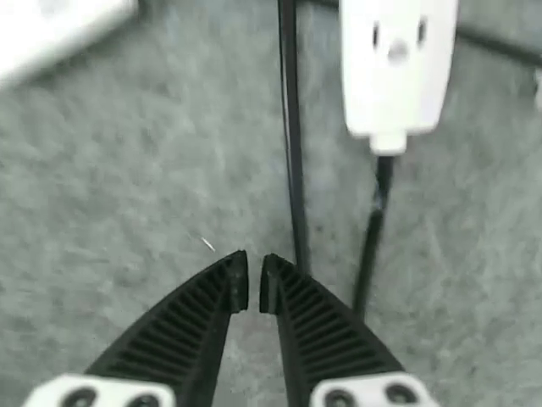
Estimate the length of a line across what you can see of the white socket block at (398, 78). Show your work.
Actual size ≈ 3.2 cm
Edge pixels: (342, 78), (448, 78)
Size in pixels = 448 - 342 = 106 px
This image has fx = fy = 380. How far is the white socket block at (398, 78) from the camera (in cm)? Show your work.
Depth = focal length · actual size / size in pixels = 380 · 3.2 / 106 = 11.5 cm
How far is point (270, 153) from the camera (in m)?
0.134
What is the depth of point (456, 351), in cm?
17.1
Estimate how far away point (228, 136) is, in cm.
13.0
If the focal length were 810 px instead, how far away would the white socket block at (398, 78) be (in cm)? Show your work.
Depth = focal length · actual size / size in pixels = 810 · 3.2 / 106 = 24.5 cm
